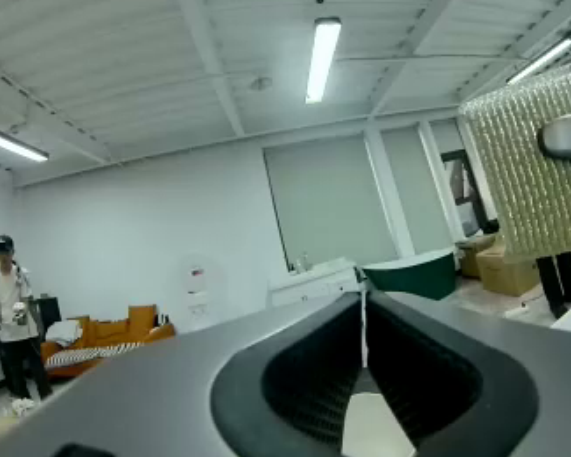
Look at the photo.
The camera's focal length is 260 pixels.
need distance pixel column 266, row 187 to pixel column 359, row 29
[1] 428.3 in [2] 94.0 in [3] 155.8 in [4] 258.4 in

[2]

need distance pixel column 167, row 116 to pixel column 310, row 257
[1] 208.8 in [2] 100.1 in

[2]

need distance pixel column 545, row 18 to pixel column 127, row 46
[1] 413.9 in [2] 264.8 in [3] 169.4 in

[3]

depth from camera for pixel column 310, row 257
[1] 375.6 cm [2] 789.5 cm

[1]

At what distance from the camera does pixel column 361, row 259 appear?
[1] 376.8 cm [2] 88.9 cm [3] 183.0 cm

[1]

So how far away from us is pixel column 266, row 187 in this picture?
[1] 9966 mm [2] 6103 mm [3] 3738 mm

[3]

